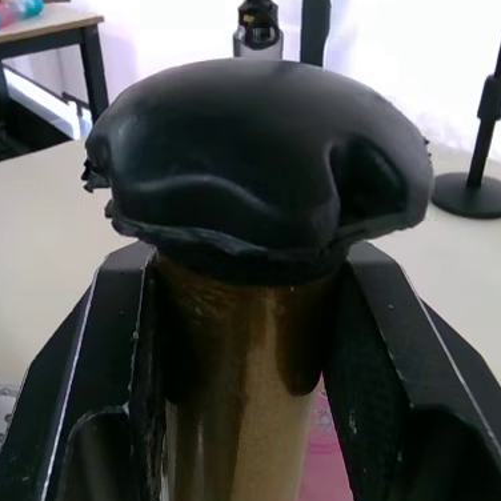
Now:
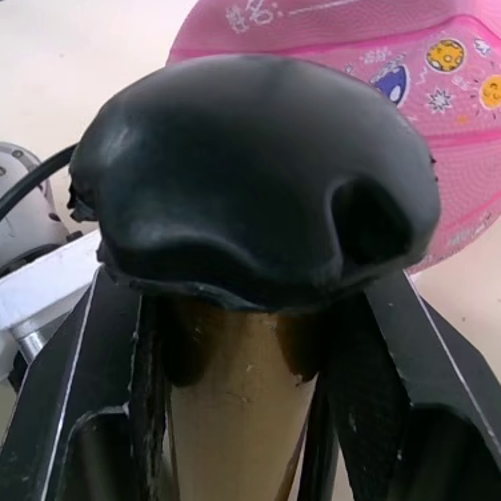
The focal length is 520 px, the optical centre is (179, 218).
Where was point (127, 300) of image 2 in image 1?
on the gripper
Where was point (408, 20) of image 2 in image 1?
hidden
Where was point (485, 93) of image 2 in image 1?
hidden
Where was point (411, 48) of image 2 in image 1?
hidden
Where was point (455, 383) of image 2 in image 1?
on the gripper
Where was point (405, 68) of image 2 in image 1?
hidden
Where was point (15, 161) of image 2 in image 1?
hidden
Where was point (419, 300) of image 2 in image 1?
on the gripper
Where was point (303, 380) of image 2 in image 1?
on the gripper
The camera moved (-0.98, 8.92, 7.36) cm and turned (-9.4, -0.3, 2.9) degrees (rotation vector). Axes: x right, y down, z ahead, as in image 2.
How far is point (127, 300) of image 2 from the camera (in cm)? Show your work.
Same point in image 1: it moves with the camera, so can't triangulate
Estimated depth ≈ 7.1 cm
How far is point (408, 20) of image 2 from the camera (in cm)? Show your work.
Same point in image 1: hidden, so can't triangulate
Estimated depth ≈ 19.3 cm
